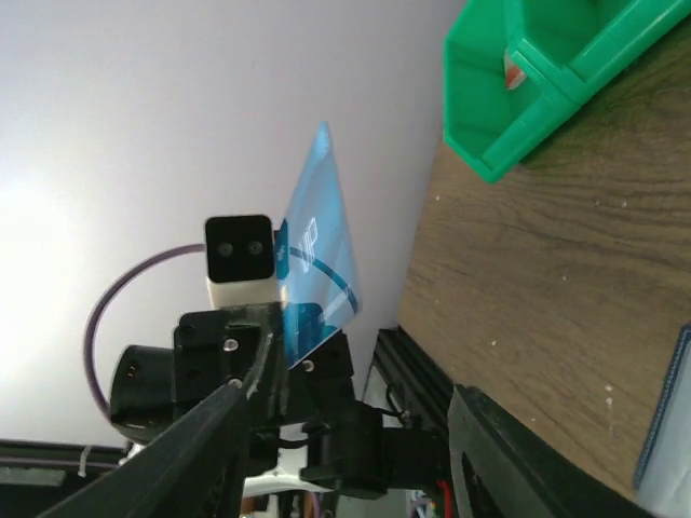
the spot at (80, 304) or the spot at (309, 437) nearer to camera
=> Pretty sure it's the spot at (309, 437).
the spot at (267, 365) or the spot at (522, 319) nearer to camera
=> Pretty sure it's the spot at (267, 365).
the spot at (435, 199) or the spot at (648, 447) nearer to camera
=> Pretty sure it's the spot at (648, 447).
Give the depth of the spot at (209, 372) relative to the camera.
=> Depth: 23.6 cm.
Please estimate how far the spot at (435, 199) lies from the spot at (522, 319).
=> They're about 27.9 cm apart.
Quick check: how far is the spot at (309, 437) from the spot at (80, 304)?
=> 46.3 cm or so.
